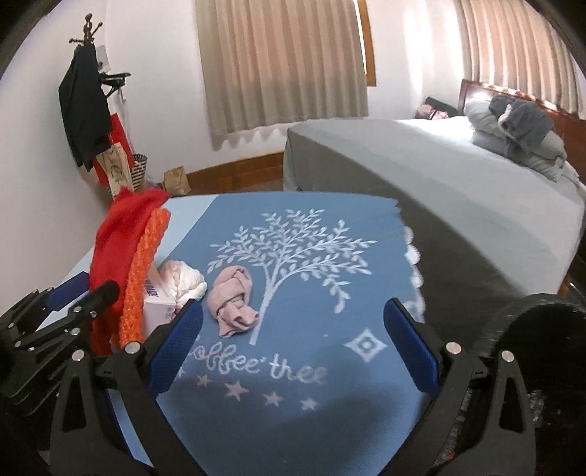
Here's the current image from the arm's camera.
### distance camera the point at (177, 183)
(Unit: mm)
1785 millimeters

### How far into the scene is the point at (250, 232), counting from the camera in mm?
313 millimeters

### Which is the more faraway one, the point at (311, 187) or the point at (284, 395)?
the point at (311, 187)

